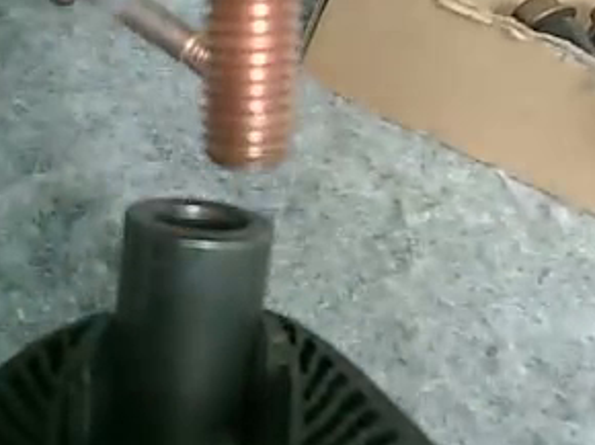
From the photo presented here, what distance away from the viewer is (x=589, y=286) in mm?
245

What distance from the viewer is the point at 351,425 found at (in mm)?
106

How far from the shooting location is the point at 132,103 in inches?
9.18

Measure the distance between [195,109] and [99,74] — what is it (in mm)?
27

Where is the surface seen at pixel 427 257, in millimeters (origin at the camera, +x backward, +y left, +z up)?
(-234, -32, -9)

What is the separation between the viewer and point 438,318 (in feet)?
0.738

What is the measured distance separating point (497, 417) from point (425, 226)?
0.050 m

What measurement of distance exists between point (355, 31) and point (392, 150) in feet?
0.114

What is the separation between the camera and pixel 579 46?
0.885 feet

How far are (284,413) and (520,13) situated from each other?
194 millimetres

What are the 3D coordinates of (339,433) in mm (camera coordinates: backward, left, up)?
(-104, -5, -23)

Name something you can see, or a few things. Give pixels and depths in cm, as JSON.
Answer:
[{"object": "grey desk", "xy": [534, 349], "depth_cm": 22.9}, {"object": "open brown cardboard box", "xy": [575, 152], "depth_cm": 24.2}]

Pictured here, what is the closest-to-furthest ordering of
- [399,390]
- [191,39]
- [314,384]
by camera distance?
[314,384]
[399,390]
[191,39]

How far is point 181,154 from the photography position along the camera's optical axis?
229 mm

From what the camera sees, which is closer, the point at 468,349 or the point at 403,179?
the point at 468,349

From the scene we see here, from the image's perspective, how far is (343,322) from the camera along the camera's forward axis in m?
0.216

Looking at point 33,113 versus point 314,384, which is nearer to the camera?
point 314,384

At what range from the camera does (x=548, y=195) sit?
0.258 metres
